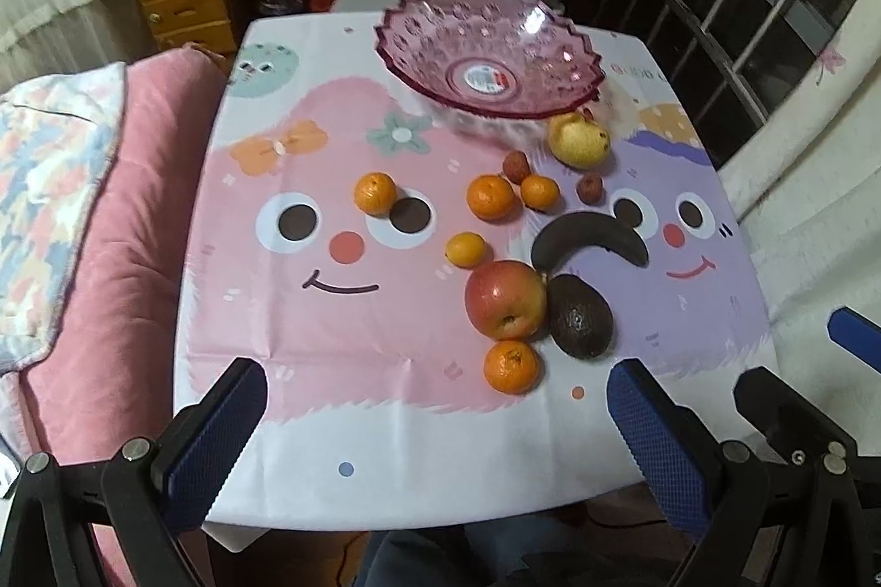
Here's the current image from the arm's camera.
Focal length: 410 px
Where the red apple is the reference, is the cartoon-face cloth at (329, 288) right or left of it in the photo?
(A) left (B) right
(A)
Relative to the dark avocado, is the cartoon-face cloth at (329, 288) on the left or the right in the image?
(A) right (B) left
(B)
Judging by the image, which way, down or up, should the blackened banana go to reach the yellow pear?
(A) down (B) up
(B)
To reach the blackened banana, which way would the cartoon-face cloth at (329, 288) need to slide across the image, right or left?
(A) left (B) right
(B)
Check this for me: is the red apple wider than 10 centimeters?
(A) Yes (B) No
(B)
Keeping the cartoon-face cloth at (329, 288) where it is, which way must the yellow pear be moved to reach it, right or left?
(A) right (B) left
(B)
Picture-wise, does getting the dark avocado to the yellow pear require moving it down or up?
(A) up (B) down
(A)
